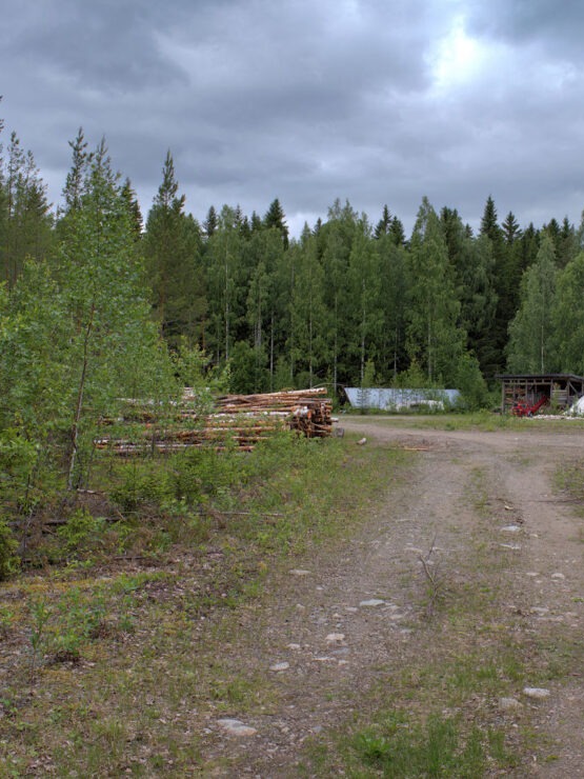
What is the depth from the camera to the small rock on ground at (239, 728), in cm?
401.6
